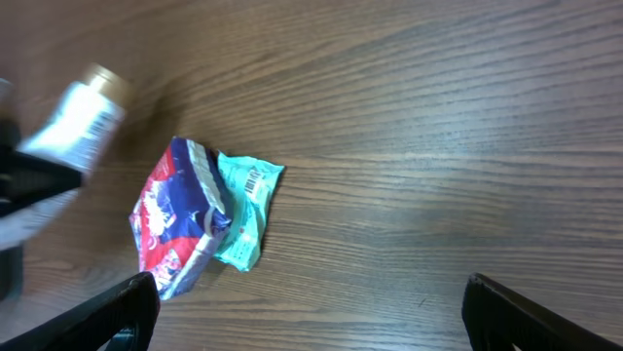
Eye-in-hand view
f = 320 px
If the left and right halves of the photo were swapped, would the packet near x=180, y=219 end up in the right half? yes
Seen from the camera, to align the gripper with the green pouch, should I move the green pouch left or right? right
